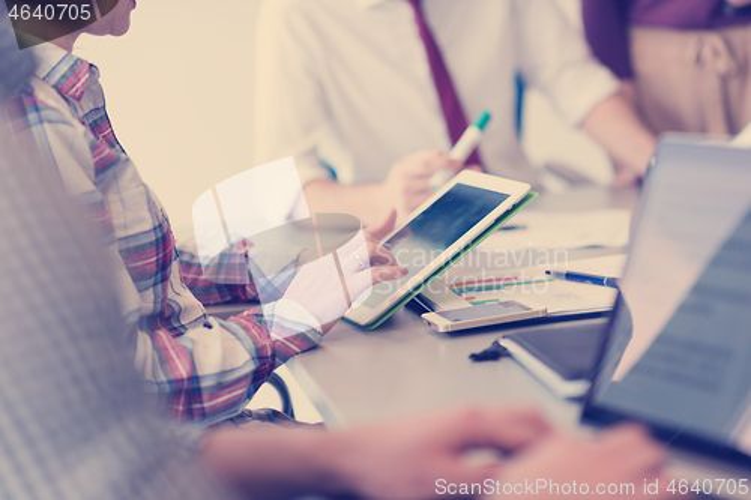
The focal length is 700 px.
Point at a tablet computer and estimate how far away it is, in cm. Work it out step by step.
Location: (439, 237)
Opposite edges: (350, 322), (508, 179)
Size in the image = √((508 − 350)² + (322 − 179)²) = 213 px
Real size ≈ 21.5 cm
Depth = focal length × real size ÷ size in the image = 700 × 21.5 ÷ 213 = 70.7 cm
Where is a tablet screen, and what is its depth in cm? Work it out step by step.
Location: (436, 233)
Opposite edges: (362, 302), (487, 189)
Size in the image = √((487 − 362)² + (302 − 189)²) = 169 px
Real size ≈ 17.6 cm
Depth = focal length × real size ÷ size in the image = 700 × 17.6 ÷ 169 = 72.9 cm
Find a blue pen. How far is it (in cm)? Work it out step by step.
Location: (585, 278)
Opposite edges: (545, 272), (616, 283)
Size in the image = √((616 − 545)² + (283 − 272)²) = 72 px
Real size ≈ 7.6 cm
Depth = focal length × real size ÷ size in the image = 700 × 7.6 ÷ 72 = 73.9 cm
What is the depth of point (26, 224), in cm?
33.4
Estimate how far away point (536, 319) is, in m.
0.67
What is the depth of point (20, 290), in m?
0.33
